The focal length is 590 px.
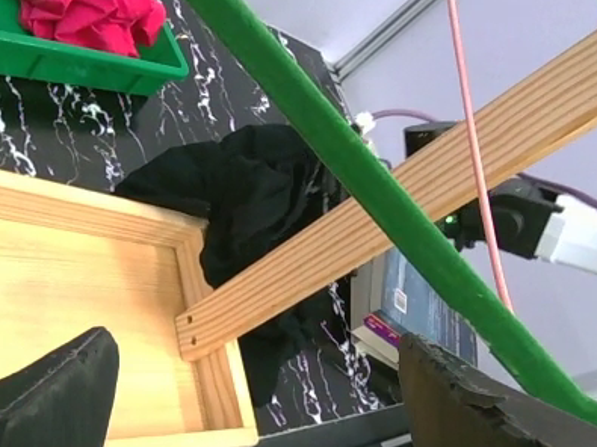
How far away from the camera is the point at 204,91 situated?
2.732 feet

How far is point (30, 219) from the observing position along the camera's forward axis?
50.4 cm

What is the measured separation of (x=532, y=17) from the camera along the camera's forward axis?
3.413 ft

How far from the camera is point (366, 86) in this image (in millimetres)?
1245

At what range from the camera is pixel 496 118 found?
1.249 ft

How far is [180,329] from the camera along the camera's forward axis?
0.561m

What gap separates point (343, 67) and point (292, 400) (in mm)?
824

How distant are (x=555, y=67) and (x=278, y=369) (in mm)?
406

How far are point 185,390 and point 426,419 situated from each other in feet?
1.461

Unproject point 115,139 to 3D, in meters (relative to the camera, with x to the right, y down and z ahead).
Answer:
(-0.203, -0.093, 0.653)

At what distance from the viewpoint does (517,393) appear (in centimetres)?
10.5

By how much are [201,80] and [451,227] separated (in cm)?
42.4

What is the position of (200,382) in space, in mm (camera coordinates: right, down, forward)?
(-94, 152, 549)

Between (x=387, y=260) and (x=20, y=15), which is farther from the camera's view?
(x=387, y=260)

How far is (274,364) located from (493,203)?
10.94 inches

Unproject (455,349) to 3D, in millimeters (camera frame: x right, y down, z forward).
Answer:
(220, 178, 827)

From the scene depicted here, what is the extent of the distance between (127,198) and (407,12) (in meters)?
0.793

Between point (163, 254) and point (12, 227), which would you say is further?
point (163, 254)

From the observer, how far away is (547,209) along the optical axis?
564mm

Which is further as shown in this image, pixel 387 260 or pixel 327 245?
pixel 387 260

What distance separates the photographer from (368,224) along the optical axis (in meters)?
0.436

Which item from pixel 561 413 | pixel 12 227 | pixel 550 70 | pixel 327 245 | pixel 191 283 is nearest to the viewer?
pixel 561 413

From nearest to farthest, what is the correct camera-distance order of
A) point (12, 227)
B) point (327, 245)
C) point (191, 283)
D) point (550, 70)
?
point (550, 70)
point (327, 245)
point (12, 227)
point (191, 283)
